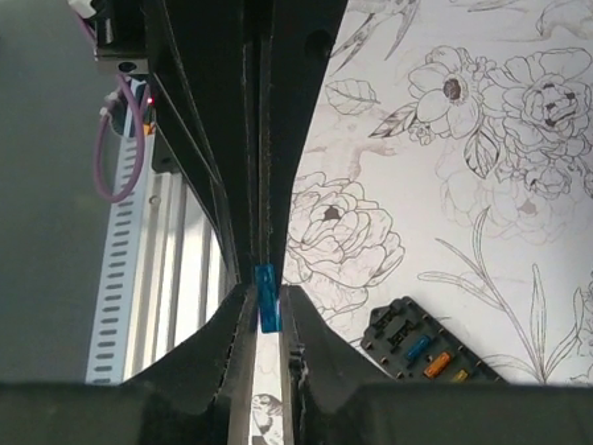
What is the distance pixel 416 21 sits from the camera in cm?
50.7

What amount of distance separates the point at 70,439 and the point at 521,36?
1.683ft

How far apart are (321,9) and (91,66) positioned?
577 millimetres

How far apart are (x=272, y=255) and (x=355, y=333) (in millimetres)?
262

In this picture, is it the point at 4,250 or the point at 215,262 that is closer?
the point at 215,262

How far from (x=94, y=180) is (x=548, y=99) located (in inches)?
17.34

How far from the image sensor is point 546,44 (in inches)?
17.86

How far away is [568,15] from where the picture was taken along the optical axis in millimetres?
458

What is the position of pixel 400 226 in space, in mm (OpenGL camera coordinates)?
(85, -3, -427)

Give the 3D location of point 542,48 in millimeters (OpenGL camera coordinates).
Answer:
(210, 149, -453)

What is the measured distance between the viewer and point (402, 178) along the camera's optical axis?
44.4 cm

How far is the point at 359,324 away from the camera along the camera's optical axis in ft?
1.33

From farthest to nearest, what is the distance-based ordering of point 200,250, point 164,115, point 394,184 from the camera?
point 200,250 → point 394,184 → point 164,115

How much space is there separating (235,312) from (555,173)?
365 millimetres

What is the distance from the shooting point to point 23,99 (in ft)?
2.12

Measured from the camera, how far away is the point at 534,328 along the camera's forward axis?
36.5 centimetres

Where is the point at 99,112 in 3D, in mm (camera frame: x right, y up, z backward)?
(-227, 126, -590)

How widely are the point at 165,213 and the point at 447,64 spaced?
29.7 centimetres

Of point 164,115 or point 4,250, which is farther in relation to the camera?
point 4,250

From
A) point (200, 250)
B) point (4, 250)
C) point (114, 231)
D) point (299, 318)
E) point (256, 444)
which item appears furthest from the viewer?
point (4, 250)

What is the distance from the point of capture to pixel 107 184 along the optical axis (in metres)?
0.54

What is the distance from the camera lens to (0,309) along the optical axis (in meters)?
0.52

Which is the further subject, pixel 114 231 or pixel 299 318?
pixel 114 231
